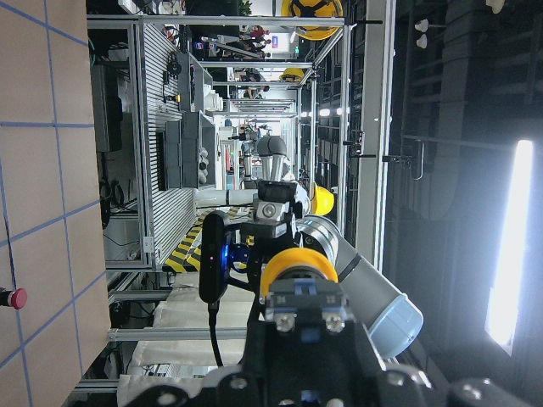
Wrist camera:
closer to viewer pixel (99, 266) vs pixel (175, 52):
pixel (99, 266)
pixel (175, 52) ↔ pixel (13, 345) distance (cm):
181.6
dist pixel (266, 339) to pixel (41, 150) (cm):
96.7
pixel (218, 392) depth estimate (cm):
10.8
farther target (pixel (86, 353), pixel (266, 339)):
pixel (86, 353)
pixel (13, 345) z-depth (cm):
80.0
straight-line distance pixel (218, 392) to pixel (99, 266) (cm):
117.1
distance camera to pixel (41, 150) (cm):
91.5
